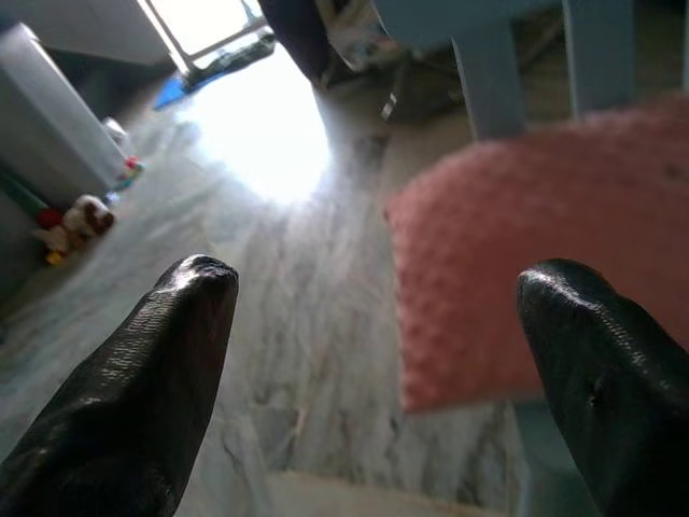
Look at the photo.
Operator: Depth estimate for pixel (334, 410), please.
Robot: 74.5 cm from the camera.
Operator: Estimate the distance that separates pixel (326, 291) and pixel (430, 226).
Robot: The distance is about 56.7 cm.
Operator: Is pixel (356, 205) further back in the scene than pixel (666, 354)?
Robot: Yes.
